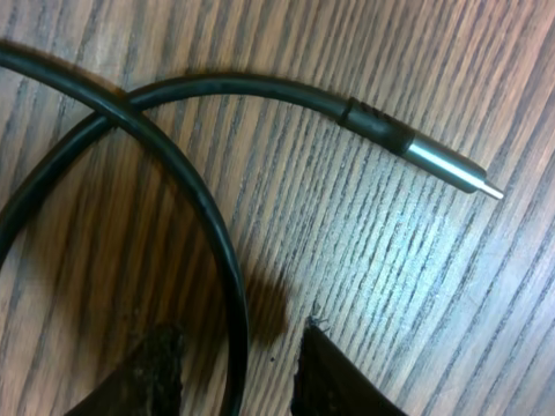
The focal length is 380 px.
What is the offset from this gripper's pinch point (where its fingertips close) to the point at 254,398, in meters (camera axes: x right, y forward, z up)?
(0.002, 0.015, -0.021)

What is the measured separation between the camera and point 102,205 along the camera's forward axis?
86 mm

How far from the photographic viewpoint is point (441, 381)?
0.122 metres

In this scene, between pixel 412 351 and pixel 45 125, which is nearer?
pixel 45 125

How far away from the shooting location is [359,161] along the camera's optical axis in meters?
0.096

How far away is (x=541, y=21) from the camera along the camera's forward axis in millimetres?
96

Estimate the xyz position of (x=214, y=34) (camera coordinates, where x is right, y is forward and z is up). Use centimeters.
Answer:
(-1.4, 8.1, 3.8)

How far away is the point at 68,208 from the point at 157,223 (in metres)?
0.021

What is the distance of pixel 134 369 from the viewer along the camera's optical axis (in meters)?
0.065

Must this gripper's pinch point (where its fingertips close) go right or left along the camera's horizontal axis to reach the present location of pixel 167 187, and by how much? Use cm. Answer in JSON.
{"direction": "left", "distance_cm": 1.8}

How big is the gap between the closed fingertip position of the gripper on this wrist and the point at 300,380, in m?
0.022

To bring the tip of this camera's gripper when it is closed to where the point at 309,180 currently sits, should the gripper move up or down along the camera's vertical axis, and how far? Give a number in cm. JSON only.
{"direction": "up", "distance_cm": 4.1}

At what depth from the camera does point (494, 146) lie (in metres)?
0.102

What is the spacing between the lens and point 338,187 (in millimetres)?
97

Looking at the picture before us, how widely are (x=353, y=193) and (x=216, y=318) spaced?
49 mm

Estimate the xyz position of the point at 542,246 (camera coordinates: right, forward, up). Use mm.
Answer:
(77, 115, -11)

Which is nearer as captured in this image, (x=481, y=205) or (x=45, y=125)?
(x=45, y=125)

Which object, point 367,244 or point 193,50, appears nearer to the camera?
point 193,50

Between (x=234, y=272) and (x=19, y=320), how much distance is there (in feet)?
0.183

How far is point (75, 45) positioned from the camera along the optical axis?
76 mm

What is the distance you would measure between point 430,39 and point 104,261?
0.095 m

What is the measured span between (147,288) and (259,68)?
61 mm

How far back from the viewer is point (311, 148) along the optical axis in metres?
0.093

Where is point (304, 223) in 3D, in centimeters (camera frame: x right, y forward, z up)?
(0.7, 9.8, -0.4)

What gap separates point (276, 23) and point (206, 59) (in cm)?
1.8
